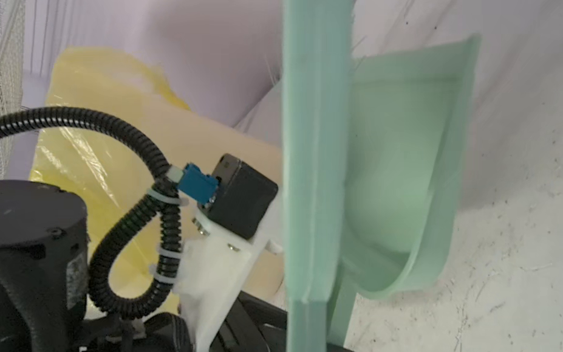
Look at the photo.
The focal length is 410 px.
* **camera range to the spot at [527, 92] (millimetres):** 271
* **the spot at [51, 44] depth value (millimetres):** 637
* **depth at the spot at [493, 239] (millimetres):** 264
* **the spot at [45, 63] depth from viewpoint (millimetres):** 676
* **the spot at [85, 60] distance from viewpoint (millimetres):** 384
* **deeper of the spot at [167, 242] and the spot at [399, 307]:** spot at [399, 307]
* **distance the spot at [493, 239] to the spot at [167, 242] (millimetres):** 206
